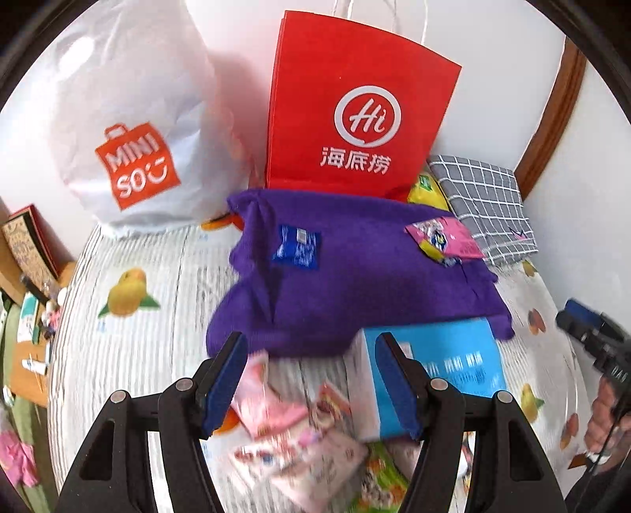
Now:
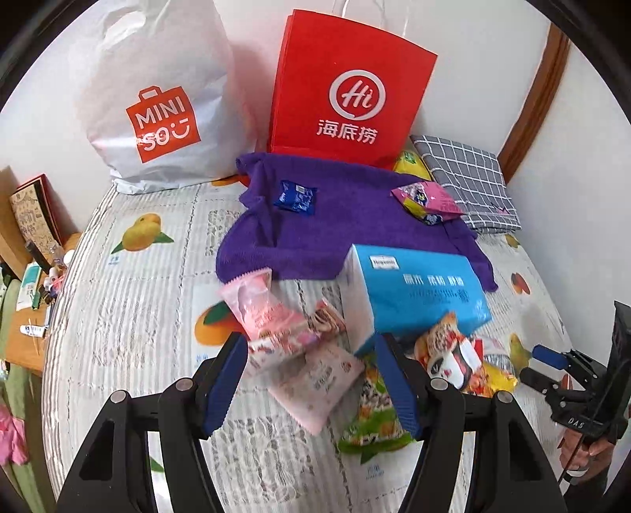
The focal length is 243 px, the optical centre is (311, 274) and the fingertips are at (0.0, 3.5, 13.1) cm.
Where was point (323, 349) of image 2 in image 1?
[325, 441]
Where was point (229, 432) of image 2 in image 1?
out of view
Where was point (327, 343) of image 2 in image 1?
[329, 433]
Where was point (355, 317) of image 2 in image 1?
[361, 408]
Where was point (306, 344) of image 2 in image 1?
[307, 446]
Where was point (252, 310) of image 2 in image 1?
[250, 405]
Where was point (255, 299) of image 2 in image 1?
[251, 395]
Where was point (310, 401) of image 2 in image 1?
[310, 491]
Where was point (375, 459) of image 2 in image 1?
out of view
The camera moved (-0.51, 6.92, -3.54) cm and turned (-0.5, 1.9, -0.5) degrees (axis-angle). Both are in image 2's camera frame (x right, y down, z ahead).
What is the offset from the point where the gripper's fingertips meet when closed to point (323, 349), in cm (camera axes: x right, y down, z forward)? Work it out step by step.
Match in image 1: (325, 441)
Lens distortion: too large to triangulate
Depth by eye ≈ 19.9 cm
Right of the camera ≈ 1.0 cm
Down from the camera ≈ 6.3 cm
Offset = (right, down, depth) - fingertips = (1.0, 6.3, 19.9) - (0.0, 3.5, 13.1) = (1.0, 2.8, 6.8) cm
Between the fingers? no
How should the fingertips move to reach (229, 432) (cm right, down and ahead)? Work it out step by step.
Match in image 1: out of view, so can't triangulate
Depth by eye ≈ 15.1 cm
Right of the camera ≈ -6.3 cm
Down from the camera ≈ 12.2 cm
Offset = (right, down, depth) - fingertips = (-6.3, 12.2, 15.1) - (0.0, 3.5, 13.1) = (-6.3, 8.7, 2.0) cm
Between the fingers? no
